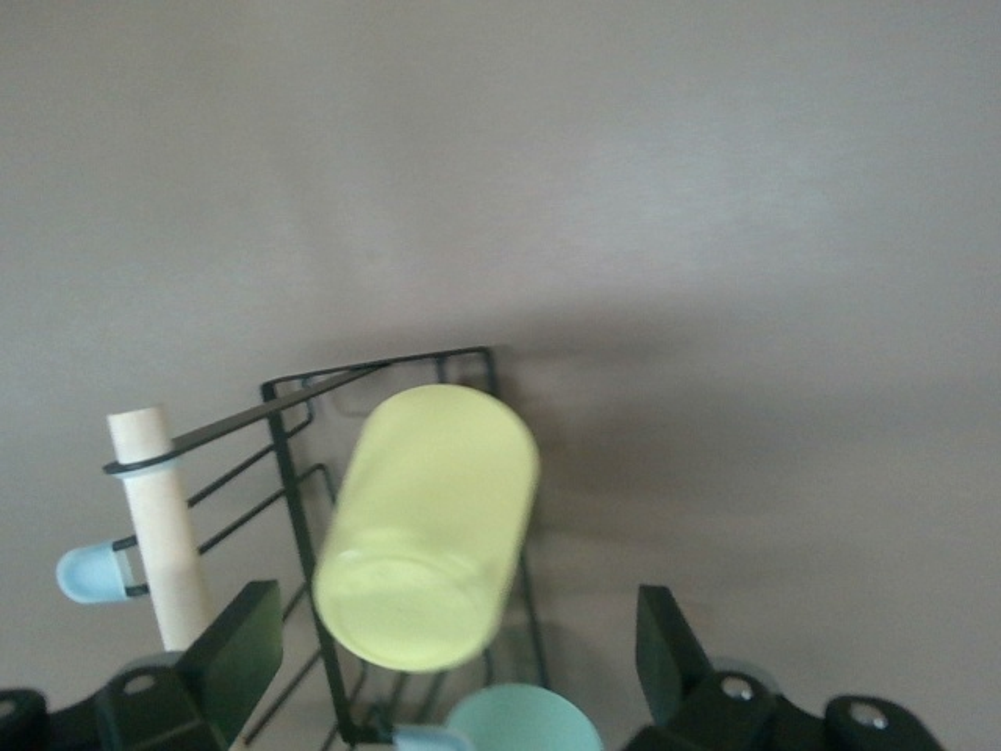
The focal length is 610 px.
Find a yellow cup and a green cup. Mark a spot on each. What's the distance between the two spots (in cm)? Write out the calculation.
Yellow cup: at (424, 523), depth ≈ 18.9 cm
Green cup: at (526, 723), depth ≈ 24.6 cm
Difference in the image plane ≈ 10.2 cm
Depth difference = 24.6 - 18.9 = 5.7 cm
Straight-line distance = sqrt(difference in the image plane^2 + depth difference^2) = sqrt(10.2^2 + 5.7^2) = 11.7 cm
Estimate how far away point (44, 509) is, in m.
0.394
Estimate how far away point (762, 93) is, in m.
0.277
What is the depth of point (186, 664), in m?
0.113
